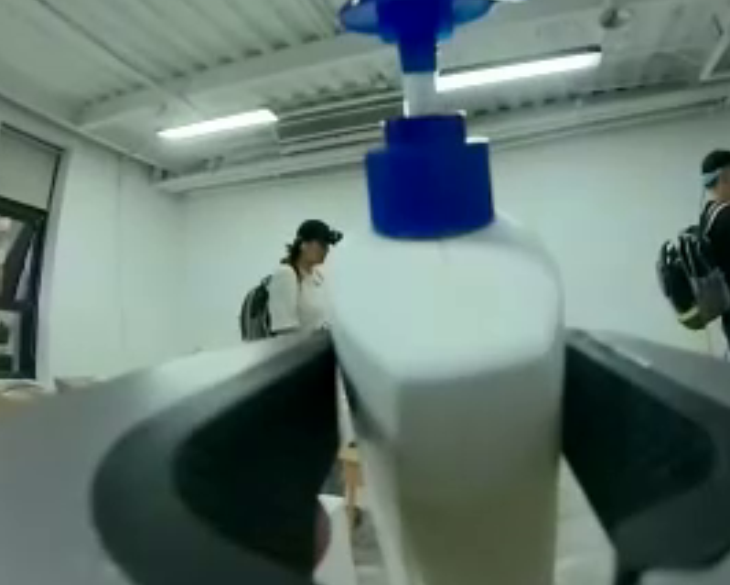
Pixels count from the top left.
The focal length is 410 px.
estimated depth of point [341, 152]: 358 cm
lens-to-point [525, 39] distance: 234 cm
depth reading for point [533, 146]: 336 cm
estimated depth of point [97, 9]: 203 cm
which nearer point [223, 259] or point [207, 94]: point [207, 94]
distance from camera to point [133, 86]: 302 cm
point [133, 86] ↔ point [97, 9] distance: 101 cm
